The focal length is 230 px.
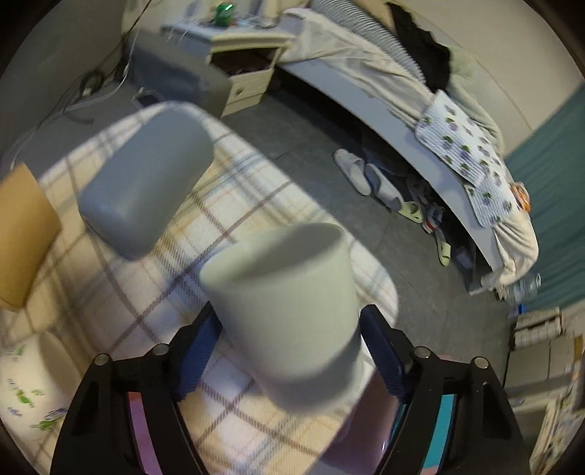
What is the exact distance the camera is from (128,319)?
12.8cm

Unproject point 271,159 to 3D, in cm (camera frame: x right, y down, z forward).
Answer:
(-9.1, -38.3, 94.7)

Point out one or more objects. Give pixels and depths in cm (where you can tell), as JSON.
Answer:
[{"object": "grey cup", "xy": [143, 183], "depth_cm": 11.2}, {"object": "white cup", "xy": [289, 292], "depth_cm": 7.5}, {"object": "brown paper cup", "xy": [22, 234]}]

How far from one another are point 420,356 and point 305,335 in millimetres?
47

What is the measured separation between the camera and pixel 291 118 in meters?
1.13

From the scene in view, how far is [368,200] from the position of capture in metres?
1.07

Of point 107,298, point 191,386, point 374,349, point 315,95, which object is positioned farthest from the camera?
point 315,95

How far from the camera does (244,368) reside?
0.483 ft

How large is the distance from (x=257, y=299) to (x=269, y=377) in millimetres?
47

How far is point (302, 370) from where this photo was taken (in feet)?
0.29

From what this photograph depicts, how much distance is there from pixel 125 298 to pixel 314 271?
14.7 cm

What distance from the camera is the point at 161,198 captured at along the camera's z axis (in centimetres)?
12.4

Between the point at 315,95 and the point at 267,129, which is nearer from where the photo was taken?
the point at 267,129

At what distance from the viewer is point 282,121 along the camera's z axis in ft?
3.58

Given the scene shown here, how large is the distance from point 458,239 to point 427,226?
37.9cm

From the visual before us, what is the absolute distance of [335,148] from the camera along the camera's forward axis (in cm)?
115.2

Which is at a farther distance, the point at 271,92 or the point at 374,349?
the point at 271,92

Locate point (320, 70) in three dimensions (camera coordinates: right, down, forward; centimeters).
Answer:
(13.9, -85.7, 85.5)
